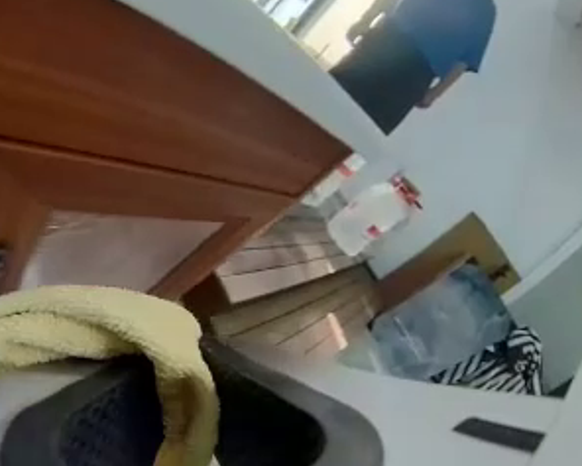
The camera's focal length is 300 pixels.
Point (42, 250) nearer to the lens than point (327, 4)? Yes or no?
Yes.
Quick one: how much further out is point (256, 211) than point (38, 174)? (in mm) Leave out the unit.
185
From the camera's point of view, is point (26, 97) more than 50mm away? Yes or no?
Yes.
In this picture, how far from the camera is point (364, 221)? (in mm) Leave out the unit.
1901
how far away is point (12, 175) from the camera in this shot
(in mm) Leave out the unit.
93
